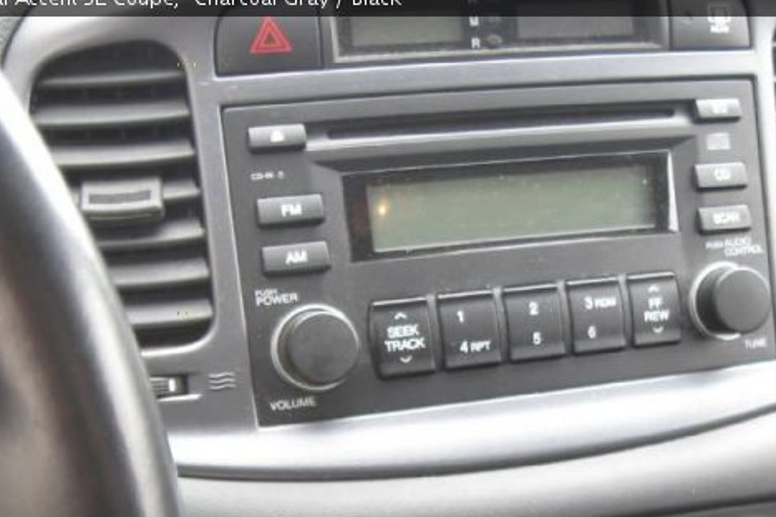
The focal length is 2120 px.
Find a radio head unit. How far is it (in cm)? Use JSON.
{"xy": [498, 244], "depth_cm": 70.2}
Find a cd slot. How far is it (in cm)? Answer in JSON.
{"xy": [499, 135], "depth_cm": 70.1}
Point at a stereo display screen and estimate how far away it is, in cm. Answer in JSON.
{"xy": [508, 202], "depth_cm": 70.6}
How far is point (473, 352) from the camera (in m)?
0.698
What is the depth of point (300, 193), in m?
0.679
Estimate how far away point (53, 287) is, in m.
0.498
